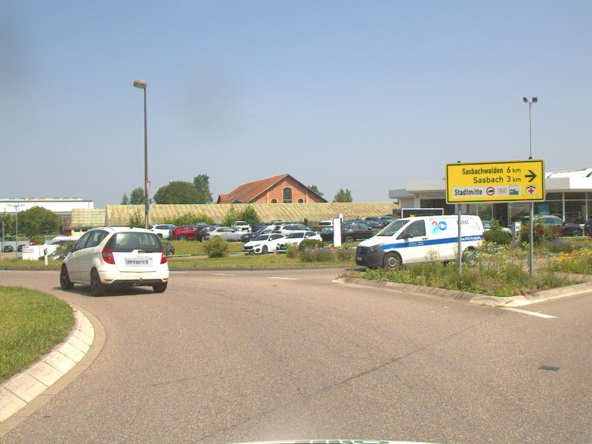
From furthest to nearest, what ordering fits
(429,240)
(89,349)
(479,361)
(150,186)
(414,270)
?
(150,186)
(429,240)
(414,270)
(89,349)
(479,361)

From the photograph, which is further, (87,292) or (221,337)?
(87,292)

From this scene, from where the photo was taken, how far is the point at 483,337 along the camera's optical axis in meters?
8.29

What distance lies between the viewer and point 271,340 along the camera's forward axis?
8.04 meters

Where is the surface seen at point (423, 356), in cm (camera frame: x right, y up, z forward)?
(154, -154, 714)

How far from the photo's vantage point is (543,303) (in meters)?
11.8

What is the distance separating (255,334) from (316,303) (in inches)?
145

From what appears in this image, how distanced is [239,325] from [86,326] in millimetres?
2247

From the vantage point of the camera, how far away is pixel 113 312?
1096 cm

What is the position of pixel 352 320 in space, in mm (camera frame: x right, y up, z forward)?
(930, -1546, 9861)

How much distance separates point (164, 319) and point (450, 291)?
6.68m

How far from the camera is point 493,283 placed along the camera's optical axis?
13.6 meters

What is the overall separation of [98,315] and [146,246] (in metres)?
3.59

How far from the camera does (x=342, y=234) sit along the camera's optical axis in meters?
47.7

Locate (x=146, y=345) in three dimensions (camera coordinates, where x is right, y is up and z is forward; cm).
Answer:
(-191, -150, 769)

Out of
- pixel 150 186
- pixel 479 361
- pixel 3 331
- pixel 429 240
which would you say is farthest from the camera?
pixel 150 186

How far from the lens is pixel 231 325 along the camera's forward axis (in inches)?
366

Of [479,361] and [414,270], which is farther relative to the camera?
[414,270]

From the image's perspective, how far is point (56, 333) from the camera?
7.68m

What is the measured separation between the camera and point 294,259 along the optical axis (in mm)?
27110

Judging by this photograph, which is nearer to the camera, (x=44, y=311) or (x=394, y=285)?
(x=44, y=311)

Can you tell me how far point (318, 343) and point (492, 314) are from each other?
403 centimetres

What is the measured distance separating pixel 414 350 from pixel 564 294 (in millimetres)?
7219
